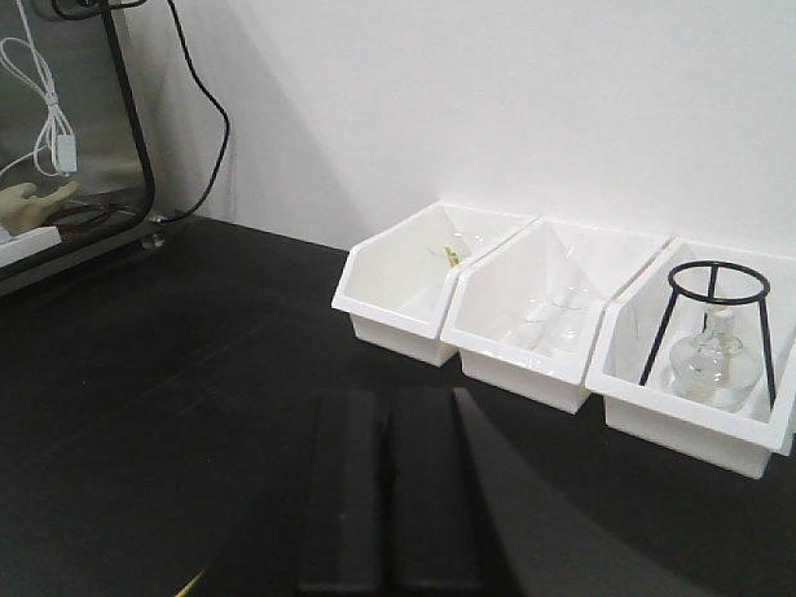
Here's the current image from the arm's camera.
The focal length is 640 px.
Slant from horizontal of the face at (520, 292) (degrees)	86
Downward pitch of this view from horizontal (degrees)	27
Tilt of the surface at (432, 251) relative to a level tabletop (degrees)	80
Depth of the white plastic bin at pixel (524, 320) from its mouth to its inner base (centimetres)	10.0
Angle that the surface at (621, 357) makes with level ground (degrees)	82
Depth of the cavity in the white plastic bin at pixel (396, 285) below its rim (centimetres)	9.6
